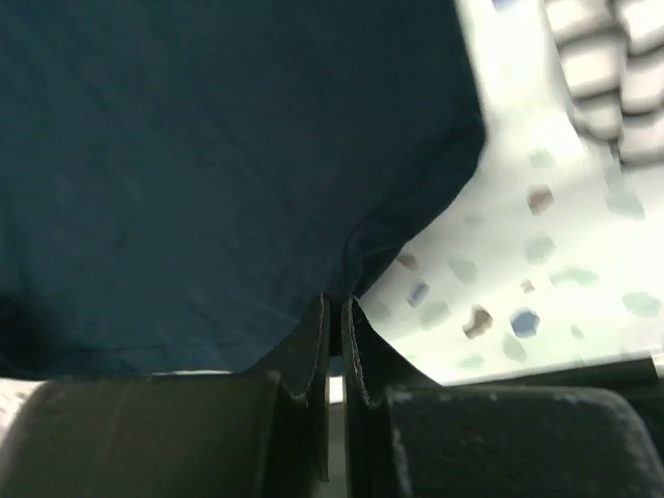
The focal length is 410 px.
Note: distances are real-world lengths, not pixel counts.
I want to know how far pixel (94,354) is from pixel (163,239).
155 mm
depth from camera for pixel (163,239)
249 mm
How much distance separates the camera from pixel (225,247)?
235 mm
